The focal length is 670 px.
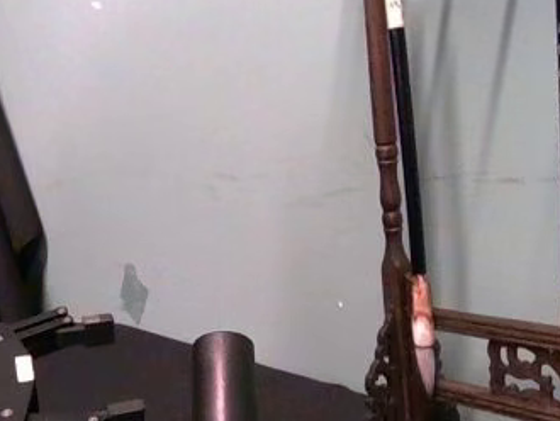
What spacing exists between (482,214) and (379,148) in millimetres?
93

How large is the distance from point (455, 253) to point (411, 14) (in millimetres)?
155

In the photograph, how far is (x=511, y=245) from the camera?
16.96 inches

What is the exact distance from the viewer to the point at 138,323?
79.6 cm

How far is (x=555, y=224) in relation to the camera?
0.409 meters

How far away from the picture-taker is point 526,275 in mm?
427

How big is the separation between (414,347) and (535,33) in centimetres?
18.7

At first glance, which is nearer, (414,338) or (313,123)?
(414,338)

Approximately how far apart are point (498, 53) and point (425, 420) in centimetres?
22.8

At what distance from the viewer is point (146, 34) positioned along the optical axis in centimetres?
66.0

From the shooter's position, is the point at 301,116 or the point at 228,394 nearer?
the point at 228,394

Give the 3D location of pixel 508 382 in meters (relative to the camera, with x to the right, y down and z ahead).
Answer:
(0.128, 0.098, 0.387)

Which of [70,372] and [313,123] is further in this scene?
[70,372]

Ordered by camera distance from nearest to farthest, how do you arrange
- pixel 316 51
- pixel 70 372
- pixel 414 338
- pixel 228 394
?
pixel 228 394 < pixel 414 338 < pixel 316 51 < pixel 70 372

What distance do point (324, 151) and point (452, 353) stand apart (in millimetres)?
177

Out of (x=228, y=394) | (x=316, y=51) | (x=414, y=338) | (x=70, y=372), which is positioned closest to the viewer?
(x=228, y=394)

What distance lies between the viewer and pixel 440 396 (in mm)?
410

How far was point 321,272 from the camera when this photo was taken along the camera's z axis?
557mm

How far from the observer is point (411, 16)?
0.448 meters

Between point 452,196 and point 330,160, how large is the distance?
0.360 feet

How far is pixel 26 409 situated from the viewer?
0.995 ft

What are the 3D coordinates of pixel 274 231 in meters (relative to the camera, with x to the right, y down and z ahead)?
(-0.006, 0.019, 0.589)

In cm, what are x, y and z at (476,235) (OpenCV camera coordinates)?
(12.4, 1.7, 44.6)
